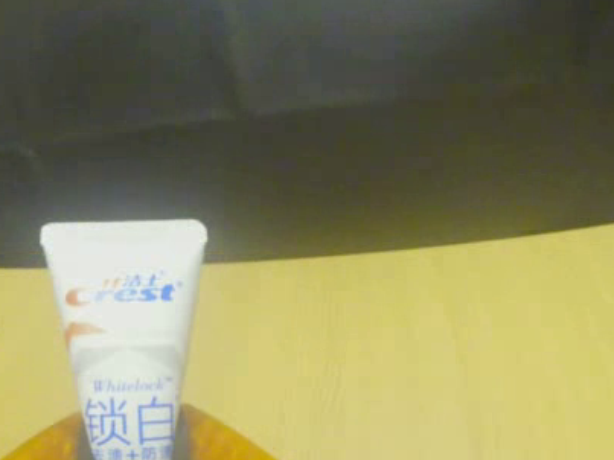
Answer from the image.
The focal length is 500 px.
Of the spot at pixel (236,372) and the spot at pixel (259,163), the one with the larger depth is the spot at pixel (259,163).
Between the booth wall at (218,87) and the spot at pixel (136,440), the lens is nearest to the spot at pixel (136,440).
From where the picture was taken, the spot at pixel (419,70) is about 462 mm away.
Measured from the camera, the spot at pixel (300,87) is 493 mm away.
